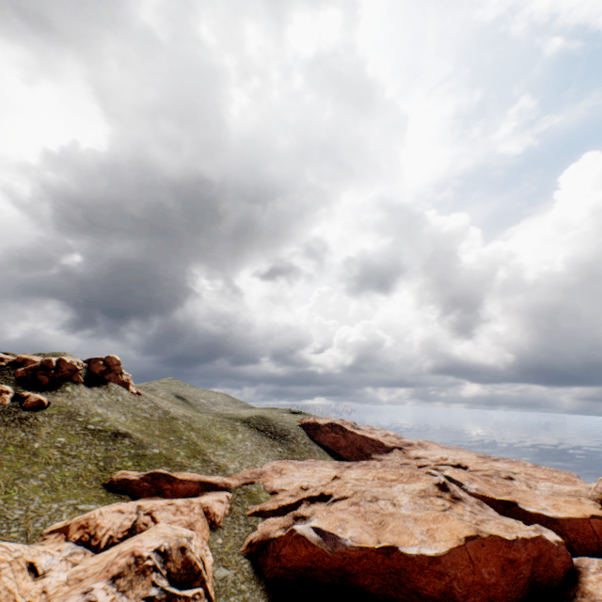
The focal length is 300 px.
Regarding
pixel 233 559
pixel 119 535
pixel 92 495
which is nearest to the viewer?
pixel 119 535

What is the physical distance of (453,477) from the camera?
58.9 meters

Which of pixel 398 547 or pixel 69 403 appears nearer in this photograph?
pixel 398 547

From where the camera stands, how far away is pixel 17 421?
49.6 metres

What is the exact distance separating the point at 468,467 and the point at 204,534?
60.5 metres

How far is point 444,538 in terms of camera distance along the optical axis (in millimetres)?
34906

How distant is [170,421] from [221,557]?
38.3 m

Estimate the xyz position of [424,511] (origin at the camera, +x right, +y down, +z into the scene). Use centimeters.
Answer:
(1761, 2992, 4284)

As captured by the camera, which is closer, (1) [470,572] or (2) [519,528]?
(1) [470,572]

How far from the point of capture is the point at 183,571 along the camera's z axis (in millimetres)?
27734

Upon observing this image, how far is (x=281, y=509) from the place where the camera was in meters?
44.3

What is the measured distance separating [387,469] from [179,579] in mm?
46505

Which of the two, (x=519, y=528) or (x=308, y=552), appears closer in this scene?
(x=308, y=552)

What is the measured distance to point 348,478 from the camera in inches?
2320

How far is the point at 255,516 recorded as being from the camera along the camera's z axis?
43.4 m

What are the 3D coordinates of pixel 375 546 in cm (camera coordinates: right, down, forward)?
(832, 2727, 3350)

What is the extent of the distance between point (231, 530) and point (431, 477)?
39.3 m

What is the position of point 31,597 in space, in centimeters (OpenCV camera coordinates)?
(-2111, 2325, 2358)

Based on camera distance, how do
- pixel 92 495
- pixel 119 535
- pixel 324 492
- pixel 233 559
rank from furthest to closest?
pixel 324 492, pixel 92 495, pixel 233 559, pixel 119 535

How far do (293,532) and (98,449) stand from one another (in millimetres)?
35971

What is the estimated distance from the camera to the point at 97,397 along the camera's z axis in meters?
65.8

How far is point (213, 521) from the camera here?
40281 millimetres

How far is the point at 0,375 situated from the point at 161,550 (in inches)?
2256
